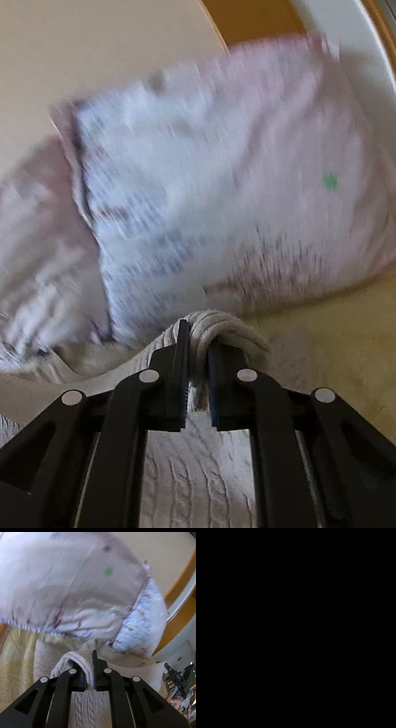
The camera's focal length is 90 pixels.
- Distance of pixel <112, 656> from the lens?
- 0.321 meters
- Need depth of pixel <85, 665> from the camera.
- 0.088 meters
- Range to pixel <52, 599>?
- 0.151 meters
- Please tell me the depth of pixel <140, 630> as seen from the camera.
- 0.362 meters
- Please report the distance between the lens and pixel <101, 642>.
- 0.298 meters
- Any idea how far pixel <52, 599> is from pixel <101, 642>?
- 0.202 meters
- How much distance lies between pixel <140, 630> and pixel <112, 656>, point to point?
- 0.164 meters
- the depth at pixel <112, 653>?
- 0.334 meters
